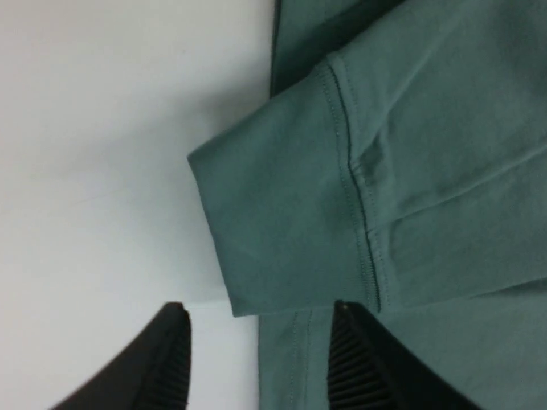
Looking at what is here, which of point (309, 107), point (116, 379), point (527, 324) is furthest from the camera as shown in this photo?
point (527, 324)

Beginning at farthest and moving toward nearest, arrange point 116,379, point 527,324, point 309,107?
1. point 527,324
2. point 309,107
3. point 116,379

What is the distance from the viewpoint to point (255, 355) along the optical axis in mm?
222

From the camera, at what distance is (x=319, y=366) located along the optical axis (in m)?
0.22

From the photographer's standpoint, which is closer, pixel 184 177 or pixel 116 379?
pixel 116 379

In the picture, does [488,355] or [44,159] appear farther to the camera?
[488,355]

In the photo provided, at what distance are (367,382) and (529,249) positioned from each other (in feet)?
0.48

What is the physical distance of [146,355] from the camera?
89 millimetres

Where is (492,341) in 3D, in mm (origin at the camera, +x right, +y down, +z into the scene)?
(95, 60, 228)

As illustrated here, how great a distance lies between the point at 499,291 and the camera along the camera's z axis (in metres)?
0.22

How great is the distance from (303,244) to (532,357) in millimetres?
122

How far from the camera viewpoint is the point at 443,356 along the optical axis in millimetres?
228

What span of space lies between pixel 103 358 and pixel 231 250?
0.245ft

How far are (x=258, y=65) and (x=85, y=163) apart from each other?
0.07 m

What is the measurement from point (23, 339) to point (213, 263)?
0.09m

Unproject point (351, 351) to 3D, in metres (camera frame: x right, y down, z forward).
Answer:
(0.015, 0.028, 0.100)

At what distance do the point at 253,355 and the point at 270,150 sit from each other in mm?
93

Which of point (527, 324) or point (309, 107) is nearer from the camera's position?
point (309, 107)

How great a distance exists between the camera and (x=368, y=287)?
8.23 inches

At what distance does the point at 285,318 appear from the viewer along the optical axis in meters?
0.21

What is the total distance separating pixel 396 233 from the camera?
0.662ft

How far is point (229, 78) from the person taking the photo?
17.5cm

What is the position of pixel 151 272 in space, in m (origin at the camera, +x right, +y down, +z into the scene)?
(-0.048, 0.027, 0.201)
